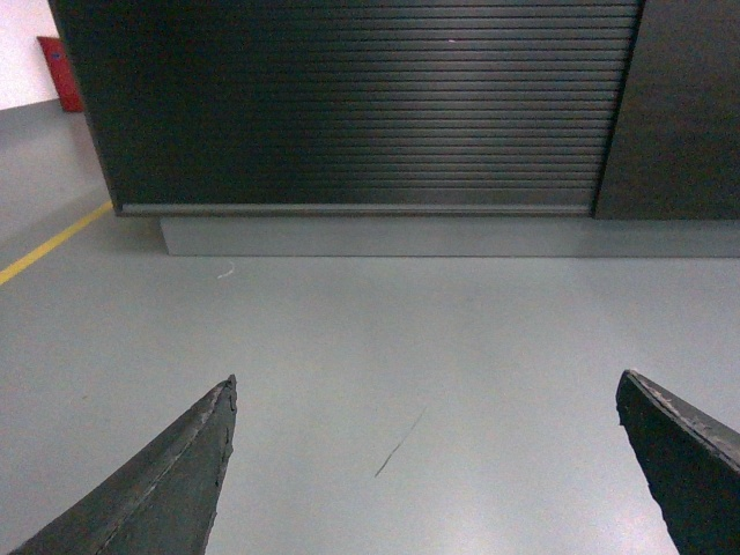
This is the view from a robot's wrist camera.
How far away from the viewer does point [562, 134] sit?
120.3cm.
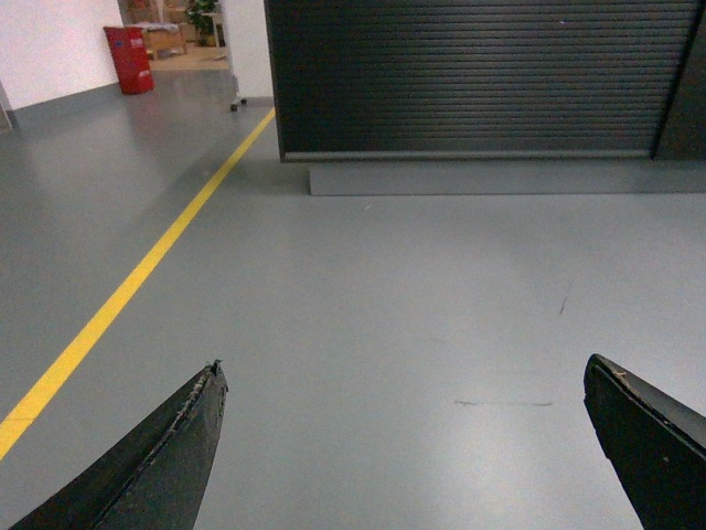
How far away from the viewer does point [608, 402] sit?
8.9cm.
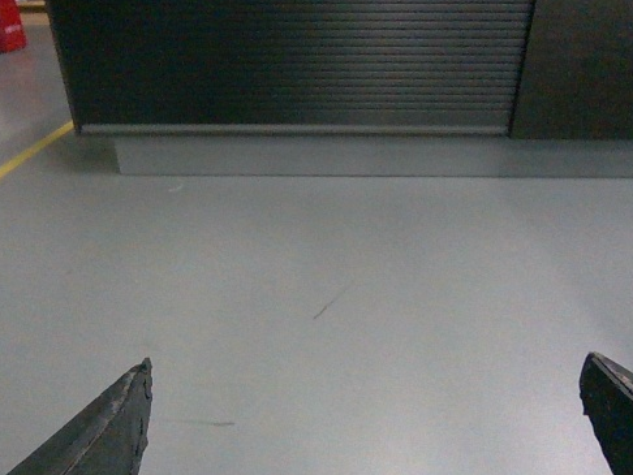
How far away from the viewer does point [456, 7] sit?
145.7cm.
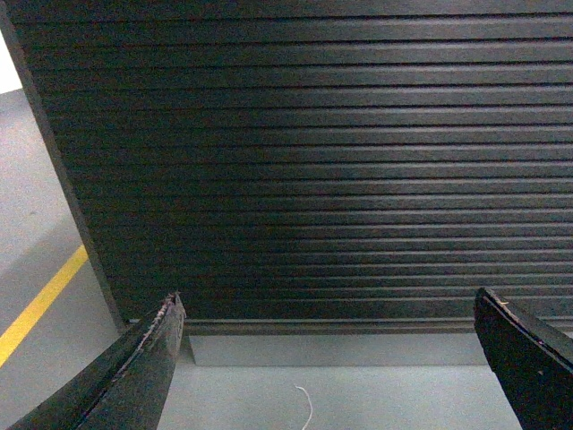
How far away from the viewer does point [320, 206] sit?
48.3cm.
